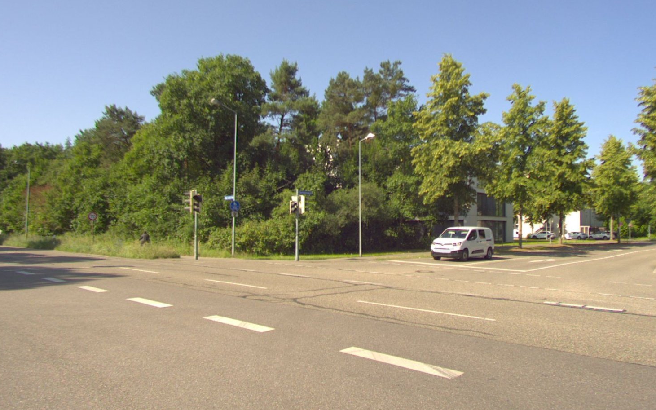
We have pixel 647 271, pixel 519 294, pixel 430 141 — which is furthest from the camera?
pixel 430 141

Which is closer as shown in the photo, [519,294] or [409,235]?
[519,294]

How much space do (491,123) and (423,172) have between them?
5446 mm

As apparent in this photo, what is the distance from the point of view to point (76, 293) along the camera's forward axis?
33.1 feet

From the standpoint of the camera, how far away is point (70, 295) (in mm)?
9855

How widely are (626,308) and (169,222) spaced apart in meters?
31.2

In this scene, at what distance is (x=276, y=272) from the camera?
55.0 feet

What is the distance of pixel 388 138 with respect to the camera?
3409 cm

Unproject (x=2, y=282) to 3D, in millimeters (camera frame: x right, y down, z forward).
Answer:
(-8896, 2065, 12490)

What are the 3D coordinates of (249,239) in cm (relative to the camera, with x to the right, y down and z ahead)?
(-469, 202, 2700)

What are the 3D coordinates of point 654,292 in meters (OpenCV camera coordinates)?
(8.94, 2.33, 11.94)

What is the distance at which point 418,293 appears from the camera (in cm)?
1084

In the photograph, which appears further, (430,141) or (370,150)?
(370,150)

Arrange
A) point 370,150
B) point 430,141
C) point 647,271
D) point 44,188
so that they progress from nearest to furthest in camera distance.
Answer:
point 647,271, point 430,141, point 370,150, point 44,188

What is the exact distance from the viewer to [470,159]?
1099 inches

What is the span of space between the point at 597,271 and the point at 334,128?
29284 millimetres

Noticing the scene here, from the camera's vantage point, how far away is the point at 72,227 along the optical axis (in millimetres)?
49697

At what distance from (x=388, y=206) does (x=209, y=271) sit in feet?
60.6

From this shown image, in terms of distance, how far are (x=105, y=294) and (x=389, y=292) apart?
650 cm

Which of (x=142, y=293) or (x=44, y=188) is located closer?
(x=142, y=293)

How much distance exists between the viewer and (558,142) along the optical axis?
45.1 metres

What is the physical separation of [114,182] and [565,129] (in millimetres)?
45408

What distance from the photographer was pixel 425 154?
2981 centimetres
